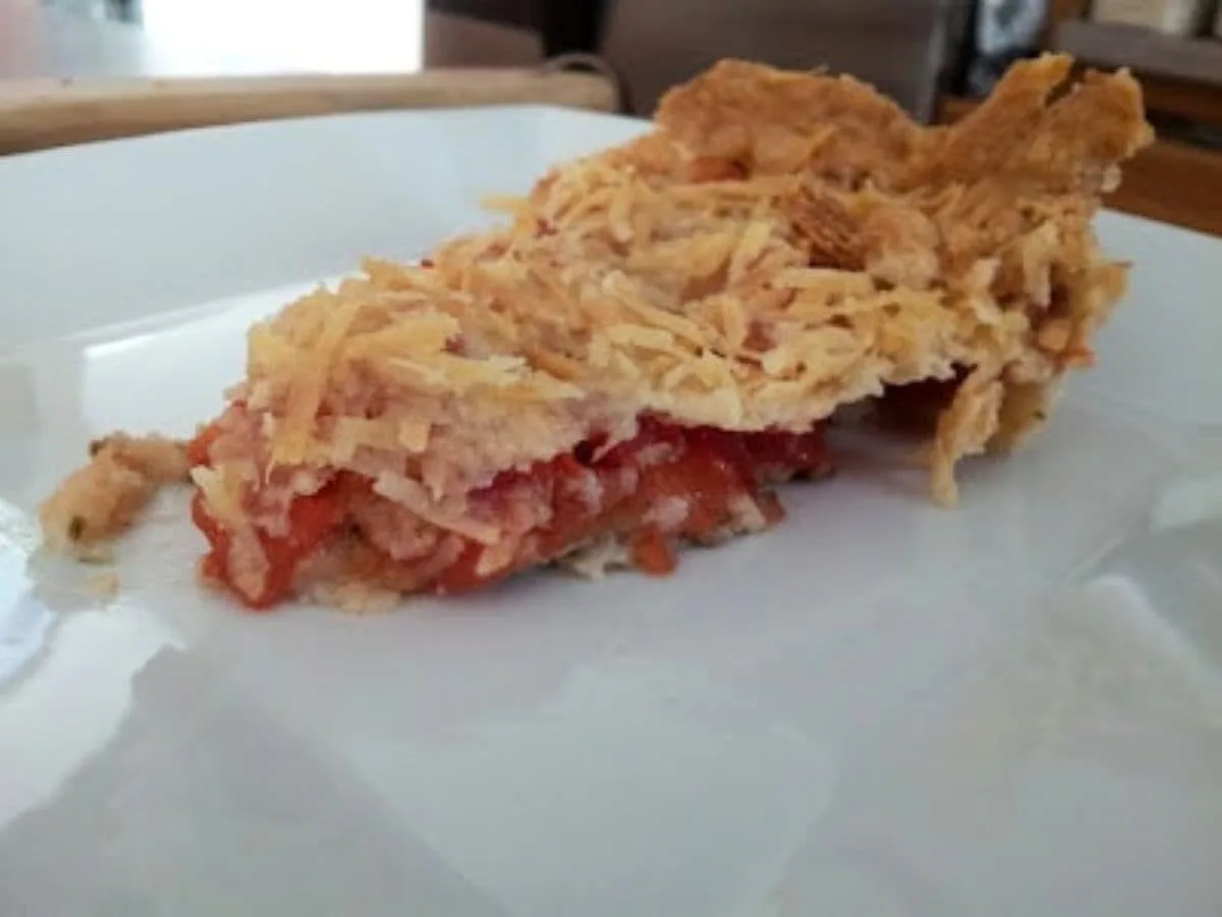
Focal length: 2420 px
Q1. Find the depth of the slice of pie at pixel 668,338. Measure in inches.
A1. Around 10.0 inches.

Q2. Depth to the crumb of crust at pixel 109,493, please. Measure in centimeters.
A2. Depth: 25.0 centimeters.

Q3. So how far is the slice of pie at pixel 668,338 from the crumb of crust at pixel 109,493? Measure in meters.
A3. Roughly 0.060 meters in a straight line.

